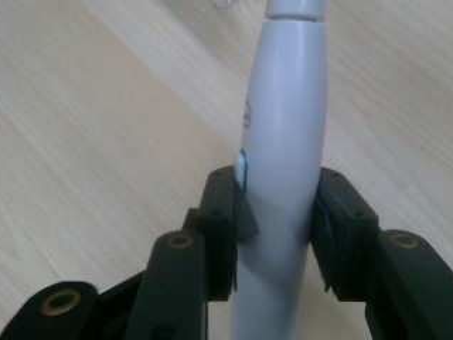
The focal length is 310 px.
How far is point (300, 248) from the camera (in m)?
0.090
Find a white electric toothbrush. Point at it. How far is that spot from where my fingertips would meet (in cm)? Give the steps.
Where the fingertips would meet: pixel (268, 187), depth ~ 11.2 cm
White electric toothbrush: pixel (276, 166), depth ~ 8.2 cm
Forward = object depth - fingertip depth = 8.2 - 11.2 = -3.0 cm
Right of the fingertips ~ 0.0 cm
Down from the fingertips ~ -0.7 cm
Distance = sqrt(forward**2 + right**2 + down**2) = sqrt((-3.0)**2 + 0.0**2 + (-0.7)**2) = 3.1 cm
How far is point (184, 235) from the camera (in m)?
0.069
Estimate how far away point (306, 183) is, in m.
0.084
